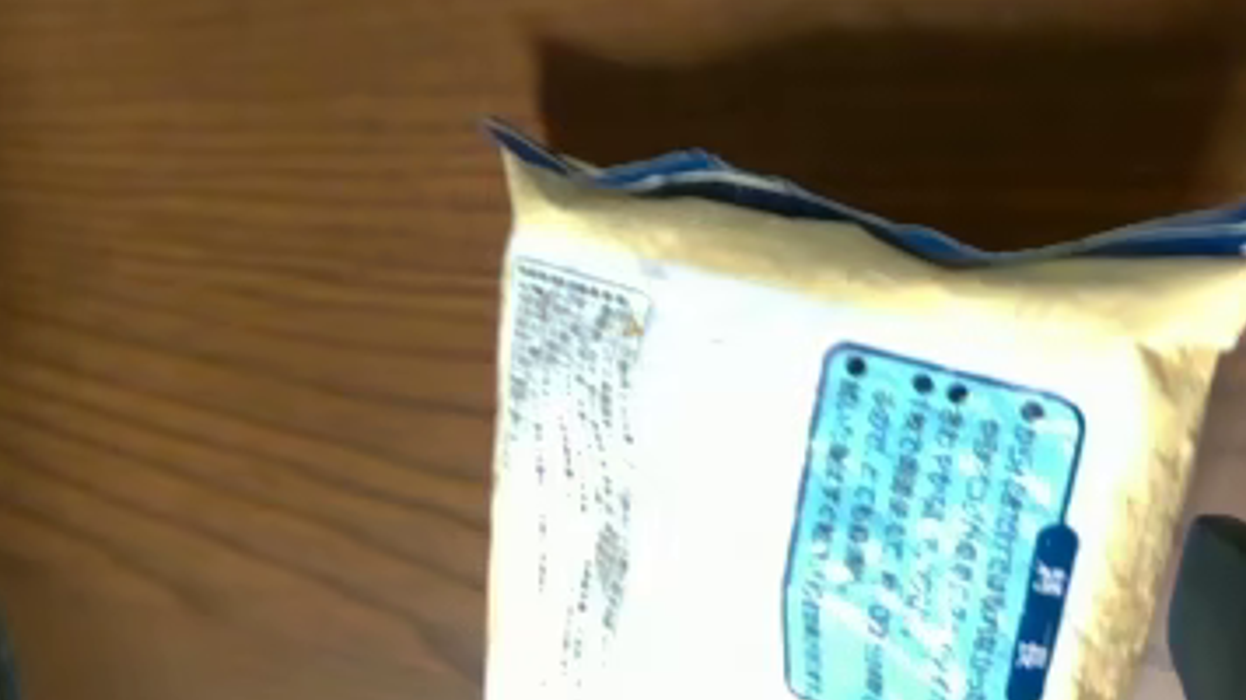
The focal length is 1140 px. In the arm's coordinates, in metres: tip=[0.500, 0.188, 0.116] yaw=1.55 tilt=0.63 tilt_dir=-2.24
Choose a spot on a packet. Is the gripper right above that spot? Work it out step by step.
Packet: pixel (852, 414)
Going straight down, the gripper lands at: (812, 462)
Offset right in the image ≈ 0.005 m
Offset up in the image ≈ 0.007 m
Image right, in the arm's axes = (cos(yaw), sin(yaw)) = (cos(1.55), sin(1.55)) = (0.021, 1.000)
Image up, in the arm's axes = (-sin(yaw), cos(yaw)) = (-1.000, 0.021)
Move = offset right * image right + offset up * image up = 0.005 * (0.021, 1.000) + 0.007 * (-1.000, 0.021) = (-0.007, 0.005) m
Target = tip + move = (0.500, 0.188) + (-0.007, 0.005) = (0.493, 0.193) m
Length of the move = sqrt((-0.007)^2 + 0.005^2) = 0.009 m
Lined up (within 0.02 m)? 0.009 < 0.02, so yes
